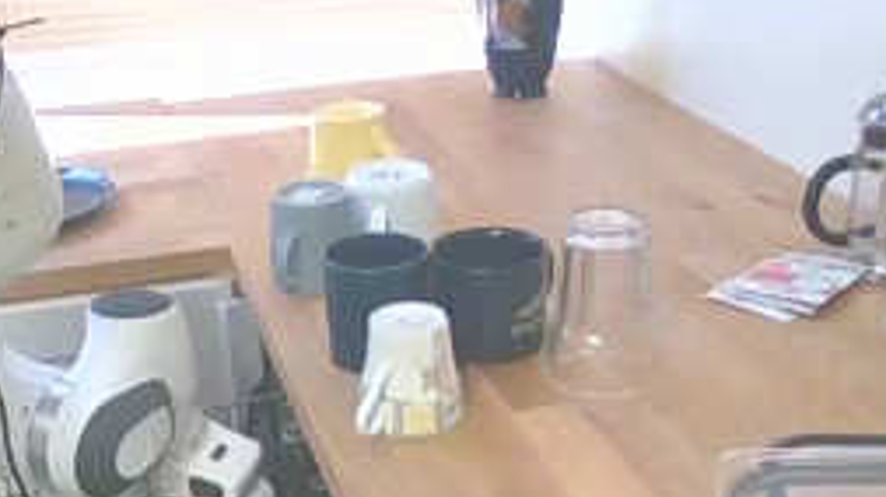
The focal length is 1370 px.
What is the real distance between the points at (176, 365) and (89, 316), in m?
0.08
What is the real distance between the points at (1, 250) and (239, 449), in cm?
35.0
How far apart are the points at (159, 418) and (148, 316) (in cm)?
8.1
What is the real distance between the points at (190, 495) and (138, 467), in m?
0.11
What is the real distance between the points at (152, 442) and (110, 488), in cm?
4.9
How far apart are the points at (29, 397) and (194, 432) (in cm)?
15.6
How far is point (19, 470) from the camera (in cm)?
105.6
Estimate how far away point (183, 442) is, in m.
1.14
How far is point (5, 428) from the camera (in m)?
1.05
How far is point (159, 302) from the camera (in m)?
1.10
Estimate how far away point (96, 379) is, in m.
1.05
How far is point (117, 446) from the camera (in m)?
1.03
